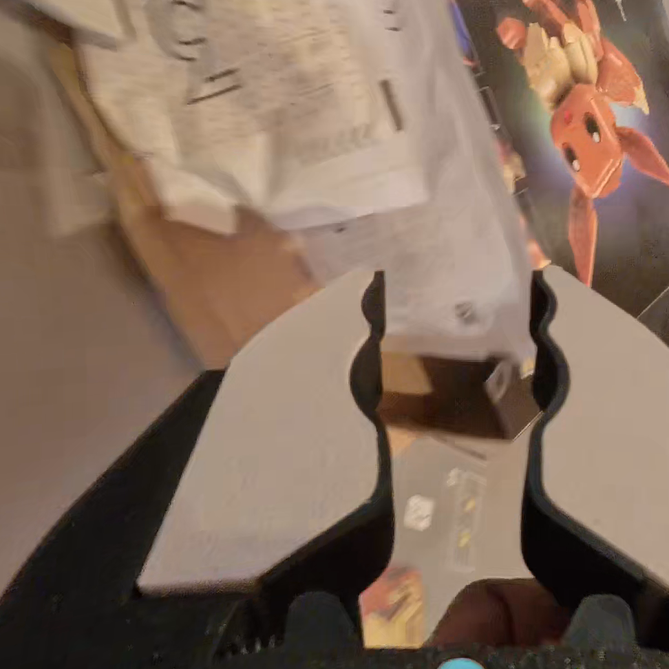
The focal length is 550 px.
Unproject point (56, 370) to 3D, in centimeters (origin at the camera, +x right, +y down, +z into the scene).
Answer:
(-10.5, 1.3, 25.4)

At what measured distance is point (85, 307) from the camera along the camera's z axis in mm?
259

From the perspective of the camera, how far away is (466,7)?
25.6cm

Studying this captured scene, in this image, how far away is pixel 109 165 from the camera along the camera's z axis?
0.800 feet

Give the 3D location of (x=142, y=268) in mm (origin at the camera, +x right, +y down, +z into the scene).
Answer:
(-78, -30, 268)

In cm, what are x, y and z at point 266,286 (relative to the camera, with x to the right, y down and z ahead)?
(-2.8, -2.5, 28.8)

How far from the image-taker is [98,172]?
262 millimetres

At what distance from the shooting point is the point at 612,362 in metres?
0.088

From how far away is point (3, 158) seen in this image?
249 millimetres

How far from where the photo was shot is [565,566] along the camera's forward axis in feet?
0.223

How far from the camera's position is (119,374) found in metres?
0.264

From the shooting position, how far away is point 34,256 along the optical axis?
252 millimetres
